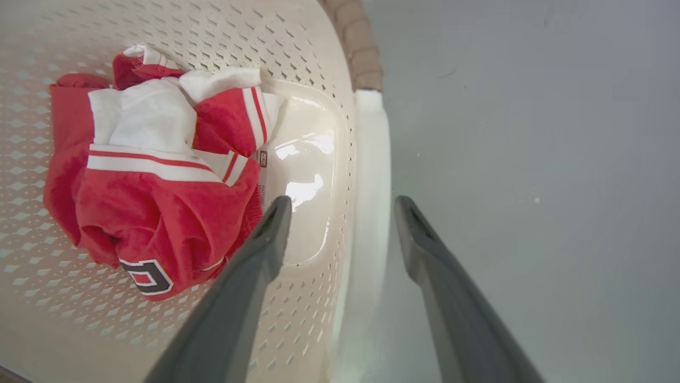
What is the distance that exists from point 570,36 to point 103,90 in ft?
1.313

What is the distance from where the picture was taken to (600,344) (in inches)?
9.31

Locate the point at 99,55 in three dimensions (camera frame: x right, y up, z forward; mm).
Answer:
(-208, 115, 221)

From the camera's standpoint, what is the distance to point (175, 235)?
0.636 feet

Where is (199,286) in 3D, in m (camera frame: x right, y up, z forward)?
(-0.122, -0.088, 0.230)

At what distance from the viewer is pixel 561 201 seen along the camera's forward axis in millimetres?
238

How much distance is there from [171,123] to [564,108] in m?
0.331

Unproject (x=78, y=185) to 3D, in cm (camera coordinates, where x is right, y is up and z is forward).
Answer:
(-21.7, 0.1, 21.3)

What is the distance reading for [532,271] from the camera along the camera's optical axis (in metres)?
0.249

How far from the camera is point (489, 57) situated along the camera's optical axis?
0.231 meters

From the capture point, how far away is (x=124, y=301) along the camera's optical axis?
0.212 metres

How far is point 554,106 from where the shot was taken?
22.8 centimetres

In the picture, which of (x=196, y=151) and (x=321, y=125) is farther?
(x=321, y=125)

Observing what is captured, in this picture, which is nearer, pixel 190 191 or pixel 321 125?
pixel 190 191

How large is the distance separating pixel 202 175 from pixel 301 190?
9.6 centimetres

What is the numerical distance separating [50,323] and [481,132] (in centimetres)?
37.5

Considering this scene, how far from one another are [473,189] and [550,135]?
81 mm

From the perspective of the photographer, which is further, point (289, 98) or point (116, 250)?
point (289, 98)

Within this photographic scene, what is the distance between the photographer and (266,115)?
0.835ft

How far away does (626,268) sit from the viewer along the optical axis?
0.783ft

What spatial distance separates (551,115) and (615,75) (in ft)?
0.209
